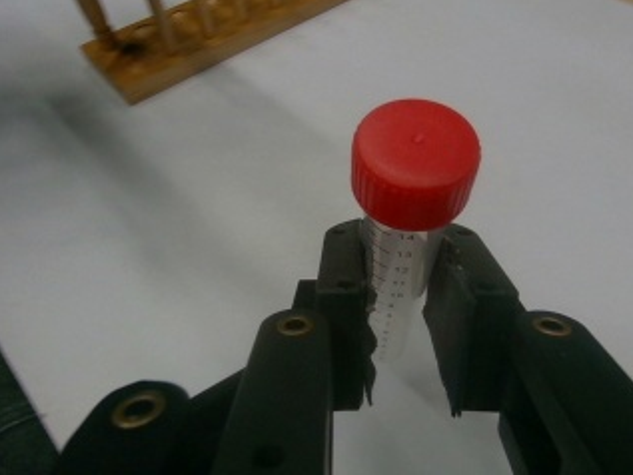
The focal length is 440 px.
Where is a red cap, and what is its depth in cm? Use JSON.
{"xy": [416, 140], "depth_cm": 6.8}
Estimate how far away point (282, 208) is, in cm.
24.8
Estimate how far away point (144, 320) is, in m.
0.208
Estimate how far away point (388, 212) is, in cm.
6.9
